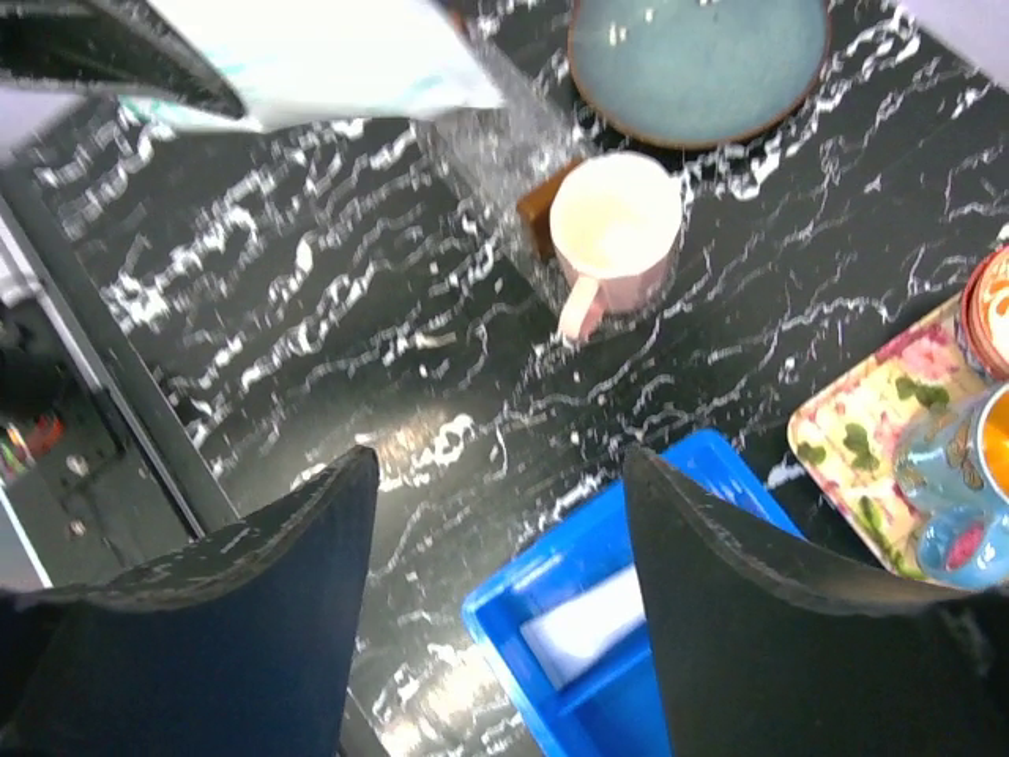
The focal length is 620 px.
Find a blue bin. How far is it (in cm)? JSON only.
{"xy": [607, 713], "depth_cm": 43.1}
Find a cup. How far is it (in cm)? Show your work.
Pixel: (618, 205)
Edges: (555, 249), (677, 239)
Apparent size = √((677 - 555)² + (249 - 239)²) = 122 px
True size ≈ 7.6 cm
Depth = focal length × true size / apparent size = 620 × 7.6 / 122 = 38.6 cm
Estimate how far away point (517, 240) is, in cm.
52.3
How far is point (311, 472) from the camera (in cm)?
51.0
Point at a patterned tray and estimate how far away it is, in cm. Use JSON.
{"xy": [845, 432], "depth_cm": 45.0}
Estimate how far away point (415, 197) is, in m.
0.549
